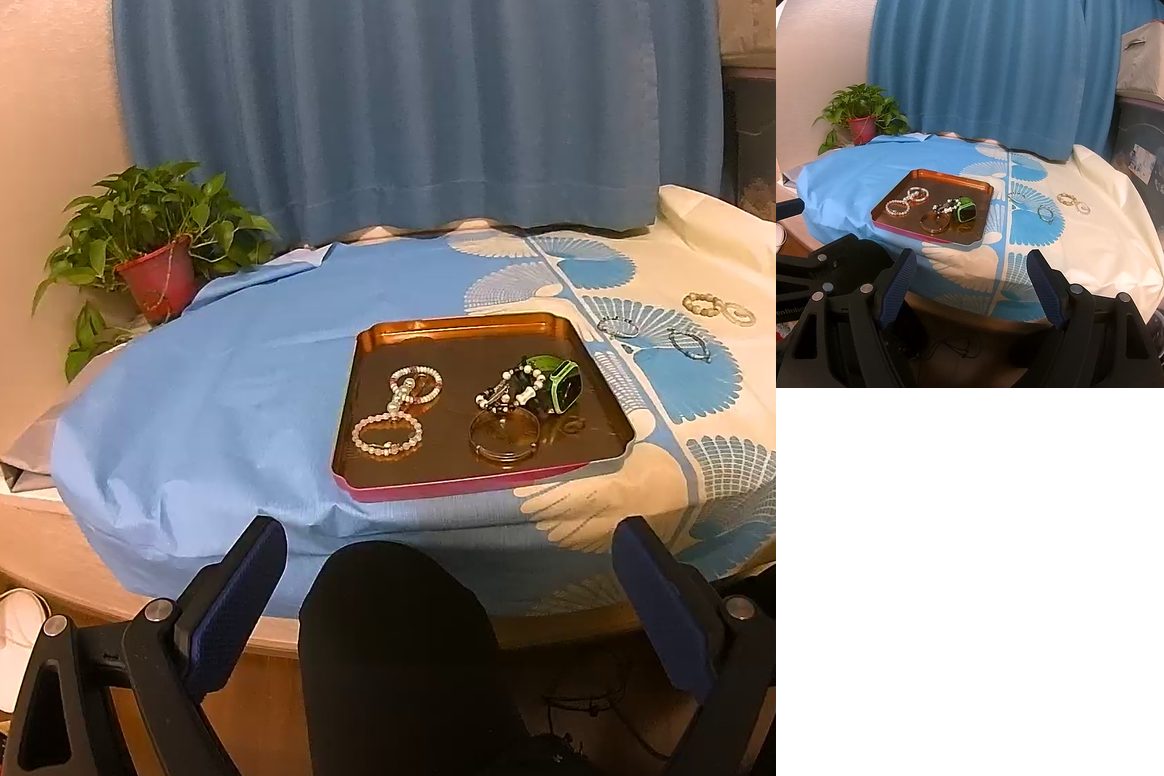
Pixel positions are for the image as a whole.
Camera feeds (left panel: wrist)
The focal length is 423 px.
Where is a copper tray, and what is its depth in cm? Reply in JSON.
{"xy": [385, 336], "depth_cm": 50.4}
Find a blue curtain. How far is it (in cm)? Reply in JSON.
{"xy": [410, 74], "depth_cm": 59.7}
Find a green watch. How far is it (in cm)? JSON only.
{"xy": [560, 384], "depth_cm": 35.9}
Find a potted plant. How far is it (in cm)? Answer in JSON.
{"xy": [155, 265], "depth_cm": 55.0}
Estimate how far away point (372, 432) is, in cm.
37.6
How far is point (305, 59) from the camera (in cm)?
53.9
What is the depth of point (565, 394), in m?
0.370
